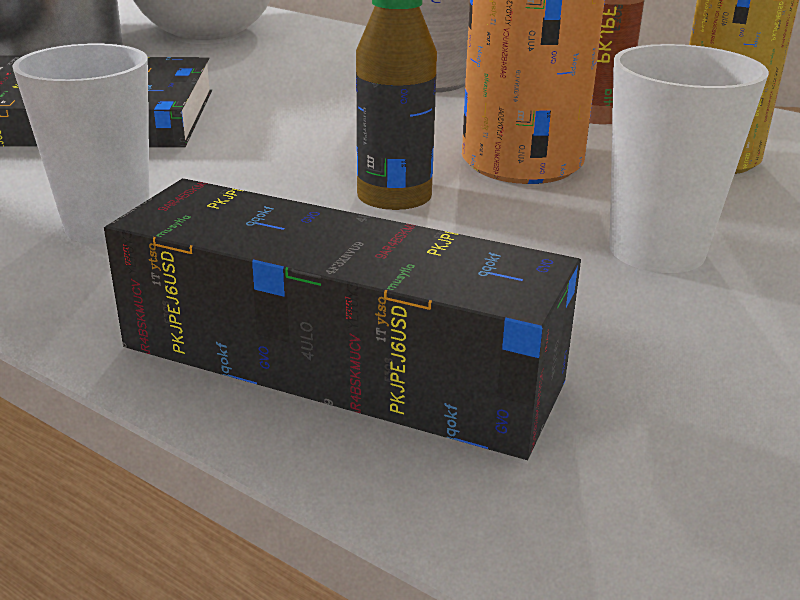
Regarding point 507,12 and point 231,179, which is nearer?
point 507,12

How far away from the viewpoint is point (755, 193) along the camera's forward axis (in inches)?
24.37

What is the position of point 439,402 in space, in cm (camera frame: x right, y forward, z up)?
(1.6, 38.5, -4.3)

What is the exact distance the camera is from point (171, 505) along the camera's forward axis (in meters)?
1.558

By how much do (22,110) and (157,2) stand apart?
0.261m

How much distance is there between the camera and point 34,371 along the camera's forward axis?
431 mm

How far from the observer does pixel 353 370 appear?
1.299 ft

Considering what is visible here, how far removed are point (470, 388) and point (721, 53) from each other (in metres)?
0.266

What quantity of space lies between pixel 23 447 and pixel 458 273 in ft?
4.932

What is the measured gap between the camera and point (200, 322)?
0.419 metres

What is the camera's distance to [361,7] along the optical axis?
129.08 inches

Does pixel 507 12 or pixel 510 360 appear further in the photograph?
pixel 507 12

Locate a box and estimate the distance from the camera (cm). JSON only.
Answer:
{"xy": [349, 310], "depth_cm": 38.1}

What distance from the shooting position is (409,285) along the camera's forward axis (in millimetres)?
373

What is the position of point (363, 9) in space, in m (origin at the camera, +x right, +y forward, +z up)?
(-0.129, 3.282, 1.028)

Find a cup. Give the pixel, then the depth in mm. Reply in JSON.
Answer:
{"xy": [89, 130], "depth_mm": 499}

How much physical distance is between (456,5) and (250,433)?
477 mm

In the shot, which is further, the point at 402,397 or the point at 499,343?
the point at 402,397

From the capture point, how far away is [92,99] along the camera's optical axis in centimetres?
49.0
